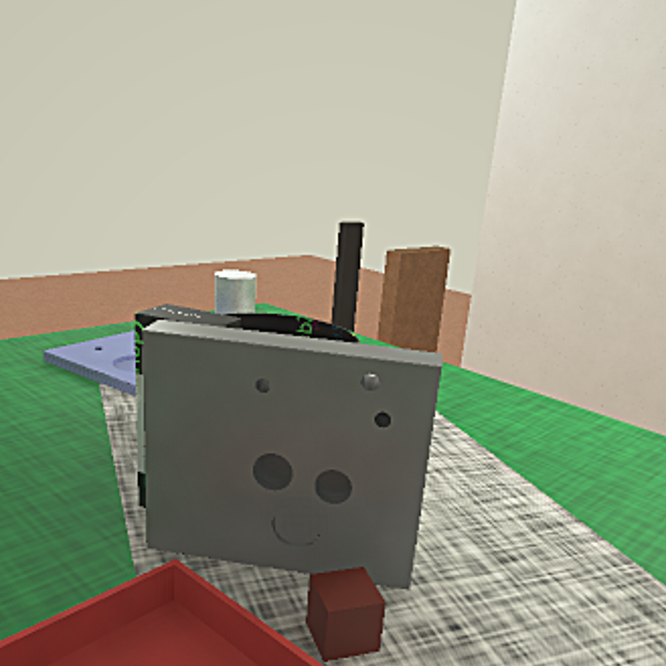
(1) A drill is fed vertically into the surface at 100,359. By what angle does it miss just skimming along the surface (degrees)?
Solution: around 89°
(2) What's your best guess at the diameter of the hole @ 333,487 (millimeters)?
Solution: around 19mm
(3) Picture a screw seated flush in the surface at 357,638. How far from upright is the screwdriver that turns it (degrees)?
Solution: around 90°
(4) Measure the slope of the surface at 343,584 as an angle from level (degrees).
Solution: around 0°
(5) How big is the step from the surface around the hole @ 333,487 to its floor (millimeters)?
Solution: around 13mm
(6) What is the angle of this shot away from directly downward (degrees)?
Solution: around 74°
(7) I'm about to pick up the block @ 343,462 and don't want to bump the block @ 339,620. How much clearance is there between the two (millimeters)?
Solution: around 25mm
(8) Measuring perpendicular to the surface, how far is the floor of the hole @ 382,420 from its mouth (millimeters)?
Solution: around 14mm
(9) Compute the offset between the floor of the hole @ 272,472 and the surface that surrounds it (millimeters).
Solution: around 14mm
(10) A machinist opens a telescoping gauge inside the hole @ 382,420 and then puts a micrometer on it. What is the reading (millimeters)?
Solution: around 8mm
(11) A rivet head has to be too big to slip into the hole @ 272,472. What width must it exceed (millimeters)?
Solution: around 21mm
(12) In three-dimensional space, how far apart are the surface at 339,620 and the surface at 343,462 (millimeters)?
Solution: around 77mm
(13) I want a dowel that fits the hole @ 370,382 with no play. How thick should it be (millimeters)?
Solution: around 9mm
